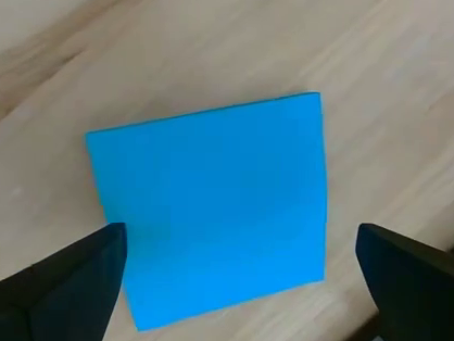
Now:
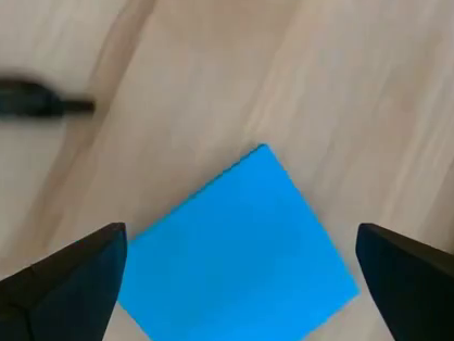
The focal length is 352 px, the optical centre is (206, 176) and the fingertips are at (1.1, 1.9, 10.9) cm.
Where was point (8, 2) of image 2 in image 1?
out of view
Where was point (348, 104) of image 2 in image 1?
[400, 100]
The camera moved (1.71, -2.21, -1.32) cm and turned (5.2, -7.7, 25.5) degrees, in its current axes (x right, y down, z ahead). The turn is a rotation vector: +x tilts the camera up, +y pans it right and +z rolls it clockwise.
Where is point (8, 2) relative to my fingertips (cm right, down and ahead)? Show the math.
Match in image 1: out of view, so can't triangulate
Estimated depth: about 10.8 cm
Right of the camera = (x - centre x) * depth / focal length = (8 - 206) * 10.8 / 352 = -6.1 cm
Down from the camera = (y - centre y) * depth / focal length = (2 - 176) * 10.8 / 352 = -5.3 cm
From the fingertips = (right, down, depth) - fingertips = (-6.1, -5.3, 10.8) - (1.1, 1.9, 10.9) = (-7.2, -7.2, -0.1) cm
Between the fingers? no
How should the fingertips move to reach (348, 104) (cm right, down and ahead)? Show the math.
Match in image 1: (400, 100)
Lens distortion: small
Without the rotation = (400, 100) rotated by (-5.2, 7.7, -25.5) degrees = (410, 37)
Parallax in y = 37 - 104 = -67 px
Pixels from centre = 37 - 176 = -139 px
Depth = (focal length * move down - pixels from centre * move ahead) / parallax = (352 * (-2.21) - (-139) * (-1.32)) / (-67) = (-777.92 - 183.48) / (-67) = -961.4 / (-67) = 14.3 cm
Right of the camera = (x - centre x) * depth / focal length = (348 - 206) * 14.3 / 352 = 5.8 cm
Down from the camera = (y - centre y) * depth / focal length = (104 - 176) * 14.3 / 352 = -2.9 cm
From the fingertips = (right, down, depth) - fingertips = (5.8, -2.9, 14.3) - (1.1, 1.9, 10.9) = (4.7, -4.8, 3.4) cm
Between the fingers? no
